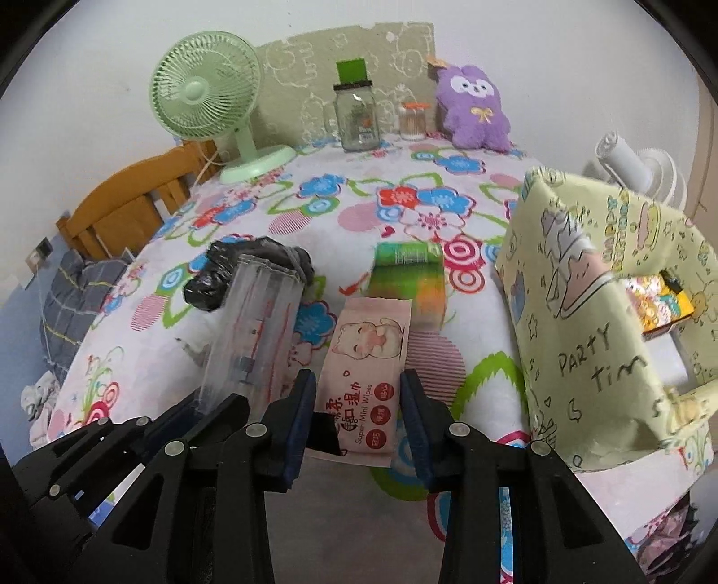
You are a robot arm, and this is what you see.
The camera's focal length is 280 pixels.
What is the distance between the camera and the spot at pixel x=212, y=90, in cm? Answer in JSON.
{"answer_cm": 29}
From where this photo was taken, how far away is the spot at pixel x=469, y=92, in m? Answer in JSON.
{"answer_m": 0.37}
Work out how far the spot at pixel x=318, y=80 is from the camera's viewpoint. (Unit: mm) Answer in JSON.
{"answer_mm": 449}
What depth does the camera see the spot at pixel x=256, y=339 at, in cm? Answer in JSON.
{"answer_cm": 15}
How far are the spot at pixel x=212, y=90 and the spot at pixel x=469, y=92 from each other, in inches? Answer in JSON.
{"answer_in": 18}
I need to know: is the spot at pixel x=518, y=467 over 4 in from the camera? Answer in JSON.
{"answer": false}
